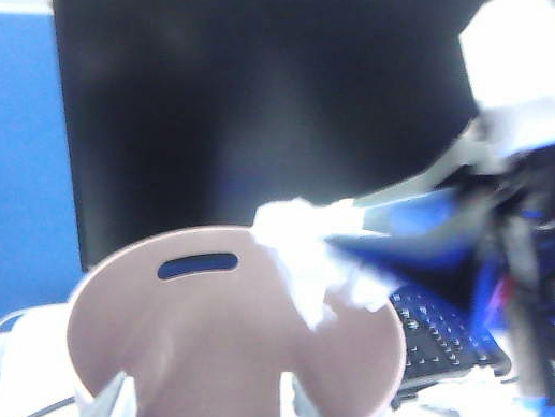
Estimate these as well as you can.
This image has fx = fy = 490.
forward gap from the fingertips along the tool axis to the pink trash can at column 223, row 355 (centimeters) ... 22.1
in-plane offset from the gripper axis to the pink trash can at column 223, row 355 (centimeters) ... 1.8 left, then 24.1 down
